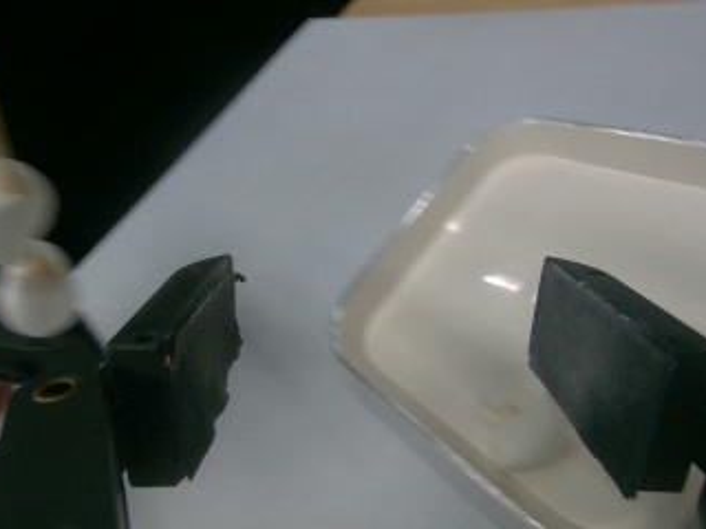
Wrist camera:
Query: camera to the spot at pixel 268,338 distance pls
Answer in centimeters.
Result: 26.9 centimeters
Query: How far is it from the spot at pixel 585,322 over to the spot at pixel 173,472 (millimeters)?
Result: 73 millimeters
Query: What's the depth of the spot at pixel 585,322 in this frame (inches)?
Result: 3.4 inches
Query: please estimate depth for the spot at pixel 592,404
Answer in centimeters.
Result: 8.5 centimeters
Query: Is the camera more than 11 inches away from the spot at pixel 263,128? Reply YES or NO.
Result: YES
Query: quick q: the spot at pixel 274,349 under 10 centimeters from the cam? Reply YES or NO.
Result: NO
